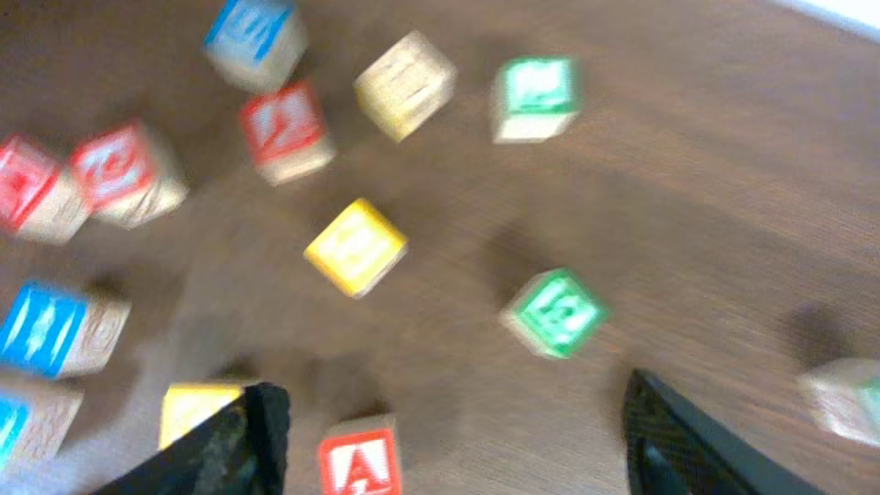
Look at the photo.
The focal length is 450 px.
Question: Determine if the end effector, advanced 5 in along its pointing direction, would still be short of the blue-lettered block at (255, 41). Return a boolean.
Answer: True

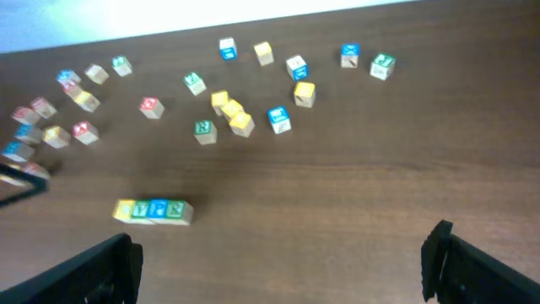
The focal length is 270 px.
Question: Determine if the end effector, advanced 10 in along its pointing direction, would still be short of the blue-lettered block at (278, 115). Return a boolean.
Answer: True

